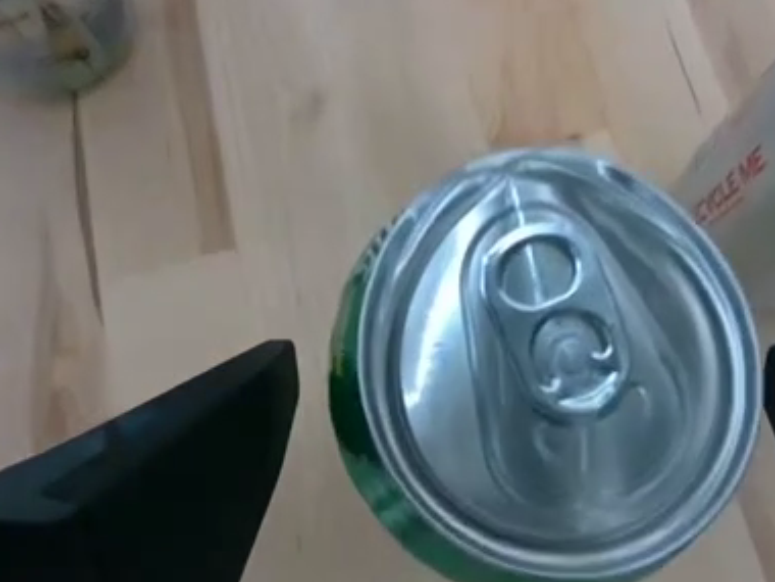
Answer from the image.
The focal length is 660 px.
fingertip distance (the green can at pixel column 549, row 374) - 2.9 cm
